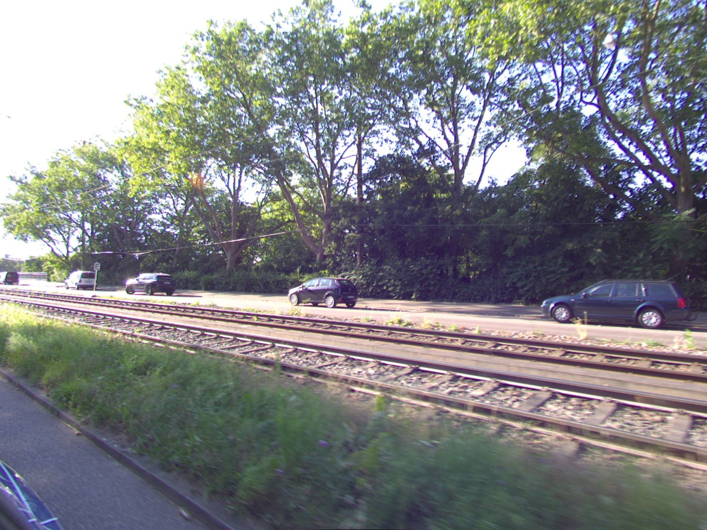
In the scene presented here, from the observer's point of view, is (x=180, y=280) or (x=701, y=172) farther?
(x=180, y=280)

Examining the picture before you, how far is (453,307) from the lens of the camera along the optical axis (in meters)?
21.3

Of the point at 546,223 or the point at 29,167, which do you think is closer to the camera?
the point at 546,223

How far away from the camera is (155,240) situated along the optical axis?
47452mm

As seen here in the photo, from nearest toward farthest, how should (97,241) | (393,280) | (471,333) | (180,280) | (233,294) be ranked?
(471,333) < (393,280) < (233,294) < (180,280) < (97,241)

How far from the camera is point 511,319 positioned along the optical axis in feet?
52.5

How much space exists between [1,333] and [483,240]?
19294 mm

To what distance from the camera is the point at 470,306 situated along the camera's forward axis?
2145cm

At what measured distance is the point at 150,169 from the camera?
36.9 metres

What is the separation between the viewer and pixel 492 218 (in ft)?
72.1

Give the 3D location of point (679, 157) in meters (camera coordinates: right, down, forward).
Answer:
(15.23, -4.86, 20.24)

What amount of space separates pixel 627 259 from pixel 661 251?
4.19ft

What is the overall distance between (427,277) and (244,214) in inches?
998

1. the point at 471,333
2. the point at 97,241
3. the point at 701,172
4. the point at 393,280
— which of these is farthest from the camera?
the point at 97,241

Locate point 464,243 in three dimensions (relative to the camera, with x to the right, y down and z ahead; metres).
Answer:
(5.96, -1.13, 23.45)

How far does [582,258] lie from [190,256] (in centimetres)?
3658

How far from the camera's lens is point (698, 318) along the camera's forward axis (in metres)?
13.0

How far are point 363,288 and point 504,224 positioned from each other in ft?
30.4

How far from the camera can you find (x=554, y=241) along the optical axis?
21.9m

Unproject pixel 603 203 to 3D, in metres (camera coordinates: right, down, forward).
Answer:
(11.78, -2.79, 20.47)

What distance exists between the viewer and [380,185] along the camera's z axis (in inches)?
1101

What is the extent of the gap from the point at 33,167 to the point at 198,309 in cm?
5398
